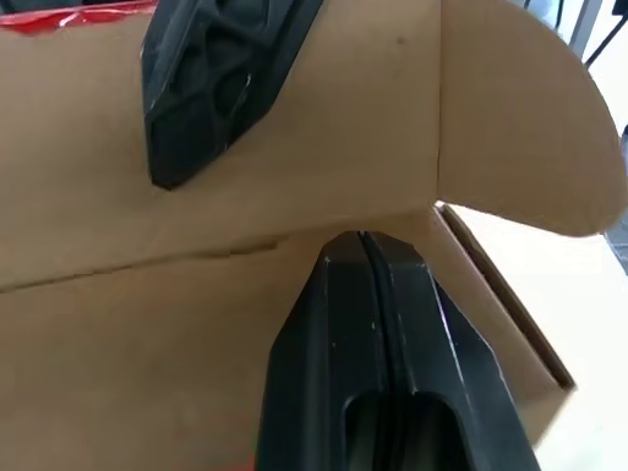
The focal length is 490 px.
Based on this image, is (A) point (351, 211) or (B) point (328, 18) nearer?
(B) point (328, 18)

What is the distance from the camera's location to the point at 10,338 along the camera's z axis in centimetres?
12.5

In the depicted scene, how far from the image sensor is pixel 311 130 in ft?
0.36

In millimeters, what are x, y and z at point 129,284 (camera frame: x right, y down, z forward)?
(-47, 12, 124)

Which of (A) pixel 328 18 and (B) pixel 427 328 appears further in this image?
(A) pixel 328 18

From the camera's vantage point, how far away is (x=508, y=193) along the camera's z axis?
11.7 centimetres

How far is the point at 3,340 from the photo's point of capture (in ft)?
0.41

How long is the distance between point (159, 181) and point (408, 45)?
0.223 ft

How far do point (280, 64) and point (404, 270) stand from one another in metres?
0.06

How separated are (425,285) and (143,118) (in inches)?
2.77

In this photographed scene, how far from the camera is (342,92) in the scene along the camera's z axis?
0.354 feet

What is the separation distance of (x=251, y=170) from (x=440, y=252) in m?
0.05

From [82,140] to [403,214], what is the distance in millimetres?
84

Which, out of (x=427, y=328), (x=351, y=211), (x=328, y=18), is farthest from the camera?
(x=351, y=211)

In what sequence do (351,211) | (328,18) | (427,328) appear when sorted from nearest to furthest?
(427,328), (328,18), (351,211)

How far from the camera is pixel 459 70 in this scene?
11.3 cm

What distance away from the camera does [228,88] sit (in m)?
0.10

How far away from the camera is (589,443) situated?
18.8 cm

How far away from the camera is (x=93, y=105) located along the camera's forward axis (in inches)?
4.14

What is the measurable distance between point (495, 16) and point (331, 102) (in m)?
0.04

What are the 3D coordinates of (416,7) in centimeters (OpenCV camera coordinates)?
(2.3, -5.0, 10.3)

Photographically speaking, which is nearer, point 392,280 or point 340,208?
point 392,280

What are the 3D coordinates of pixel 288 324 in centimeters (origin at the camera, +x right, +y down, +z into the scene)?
(-0.4, 1.3, 7.2)
